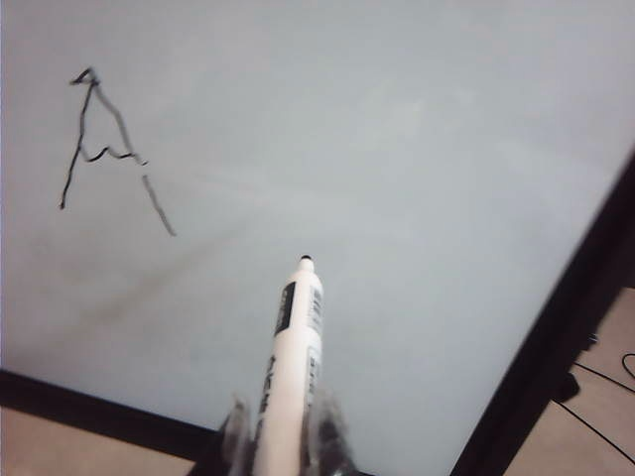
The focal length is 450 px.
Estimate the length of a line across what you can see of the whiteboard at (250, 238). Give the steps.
Real size ~ 45.1 cm
Endpoints: (8, 238), (580, 238)
Size in pixels = 580 - 8 = 572 px
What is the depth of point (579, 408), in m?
1.559
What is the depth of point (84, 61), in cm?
31.0
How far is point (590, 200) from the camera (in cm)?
30.0
